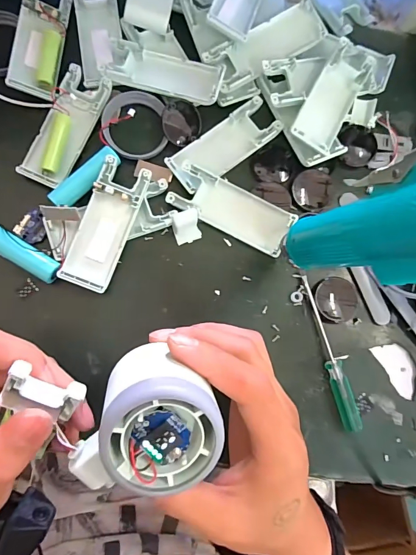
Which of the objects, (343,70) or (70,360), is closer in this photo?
(70,360)

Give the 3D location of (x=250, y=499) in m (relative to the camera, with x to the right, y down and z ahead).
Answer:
(0.023, 0.123, 0.213)

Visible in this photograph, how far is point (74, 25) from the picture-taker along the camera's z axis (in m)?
0.325

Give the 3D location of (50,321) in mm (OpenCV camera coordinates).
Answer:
(-129, 35, 299)

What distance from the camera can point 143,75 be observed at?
0.312 meters

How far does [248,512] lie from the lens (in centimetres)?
21.4

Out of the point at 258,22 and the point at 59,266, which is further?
the point at 258,22

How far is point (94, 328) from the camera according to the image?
11.89 inches

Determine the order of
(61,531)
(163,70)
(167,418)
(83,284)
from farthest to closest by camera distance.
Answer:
(61,531) → (163,70) → (83,284) → (167,418)

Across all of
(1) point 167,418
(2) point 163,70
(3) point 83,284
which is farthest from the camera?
(2) point 163,70

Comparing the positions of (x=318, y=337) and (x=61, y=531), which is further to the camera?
(x=61, y=531)

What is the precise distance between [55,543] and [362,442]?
367mm

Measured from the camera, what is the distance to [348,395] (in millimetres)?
298

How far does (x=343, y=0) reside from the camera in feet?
1.154

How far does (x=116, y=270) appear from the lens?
0.307 metres

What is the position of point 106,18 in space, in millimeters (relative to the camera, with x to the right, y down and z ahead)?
(-95, -240, 330)

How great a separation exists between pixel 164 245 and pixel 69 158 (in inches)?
4.34

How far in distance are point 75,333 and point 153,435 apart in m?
0.150

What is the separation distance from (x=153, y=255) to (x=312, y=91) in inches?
7.76

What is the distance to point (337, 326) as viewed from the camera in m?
0.312

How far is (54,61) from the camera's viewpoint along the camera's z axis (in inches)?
12.25

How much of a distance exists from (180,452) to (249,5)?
1.171 ft

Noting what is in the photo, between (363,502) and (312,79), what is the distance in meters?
0.825
